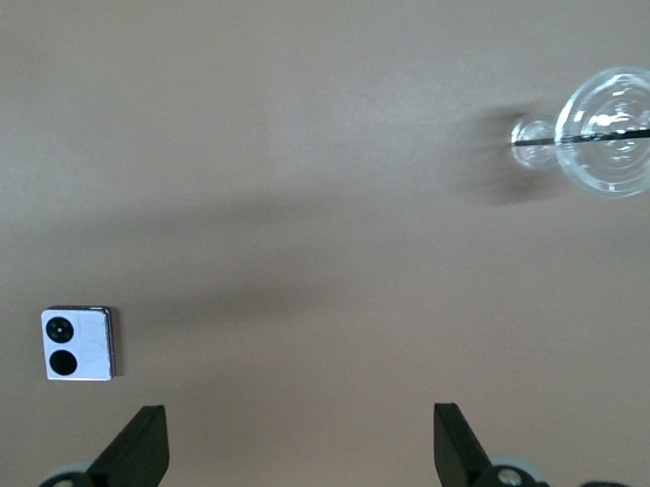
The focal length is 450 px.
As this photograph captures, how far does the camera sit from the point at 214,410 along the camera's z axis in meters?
0.540

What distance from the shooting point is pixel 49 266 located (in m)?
0.515

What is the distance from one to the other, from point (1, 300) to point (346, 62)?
473 millimetres

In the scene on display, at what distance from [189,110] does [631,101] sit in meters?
0.405

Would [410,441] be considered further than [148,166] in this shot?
Yes

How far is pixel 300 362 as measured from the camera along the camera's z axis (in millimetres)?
527

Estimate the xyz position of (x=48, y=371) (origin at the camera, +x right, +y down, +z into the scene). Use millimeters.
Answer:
(-318, 147, 519)

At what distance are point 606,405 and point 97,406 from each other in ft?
1.987

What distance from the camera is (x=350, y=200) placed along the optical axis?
493 millimetres

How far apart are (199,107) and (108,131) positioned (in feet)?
0.339

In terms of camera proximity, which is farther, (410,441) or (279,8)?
(410,441)

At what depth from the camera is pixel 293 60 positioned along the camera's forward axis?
0.469m

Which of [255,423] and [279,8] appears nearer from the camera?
[279,8]

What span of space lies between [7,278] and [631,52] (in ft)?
2.366

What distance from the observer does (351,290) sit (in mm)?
510

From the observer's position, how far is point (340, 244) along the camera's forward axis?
0.501 metres

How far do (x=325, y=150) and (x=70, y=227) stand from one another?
0.296 meters

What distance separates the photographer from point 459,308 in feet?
1.673

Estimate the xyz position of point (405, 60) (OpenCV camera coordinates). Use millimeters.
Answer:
(83, -189, 466)

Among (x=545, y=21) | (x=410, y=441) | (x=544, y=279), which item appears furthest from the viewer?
(x=410, y=441)

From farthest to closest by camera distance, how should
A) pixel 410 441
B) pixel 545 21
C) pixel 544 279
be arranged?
pixel 410 441, pixel 544 279, pixel 545 21

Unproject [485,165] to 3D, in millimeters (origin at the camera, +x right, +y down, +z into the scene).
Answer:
(172, -83, 482)

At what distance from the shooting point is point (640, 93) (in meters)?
0.339
